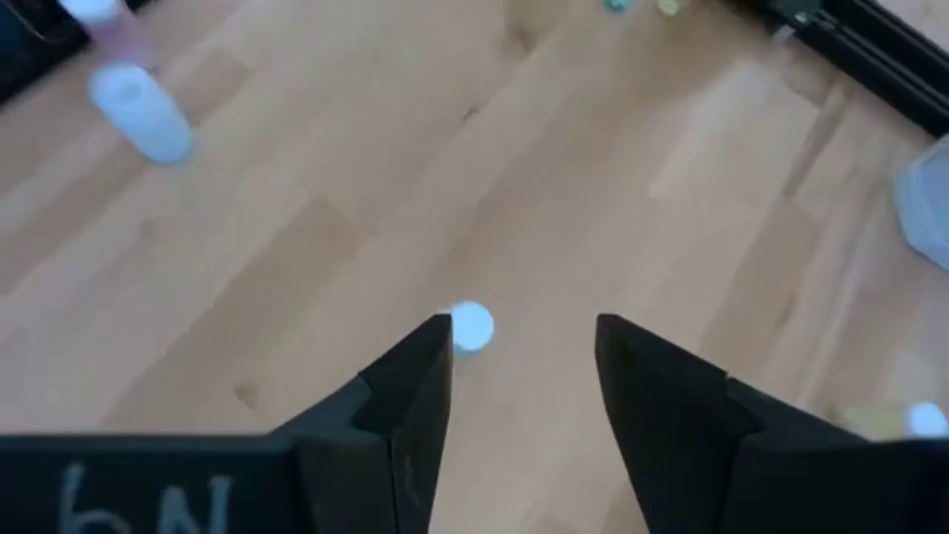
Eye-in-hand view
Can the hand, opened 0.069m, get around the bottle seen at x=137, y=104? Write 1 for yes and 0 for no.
1
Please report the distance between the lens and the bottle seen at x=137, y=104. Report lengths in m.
0.270m
